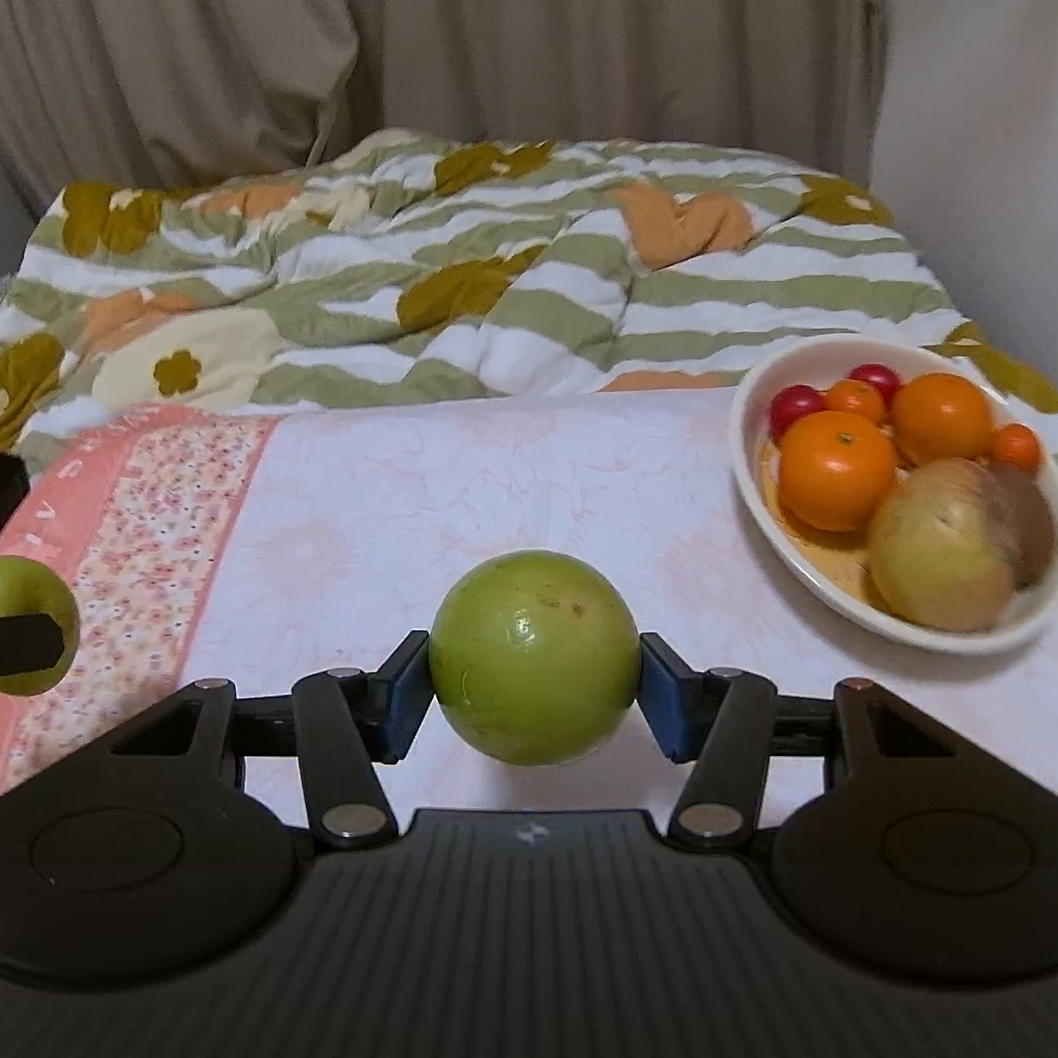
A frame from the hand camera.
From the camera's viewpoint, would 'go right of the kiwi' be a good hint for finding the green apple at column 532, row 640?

No

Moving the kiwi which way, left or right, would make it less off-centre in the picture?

Left

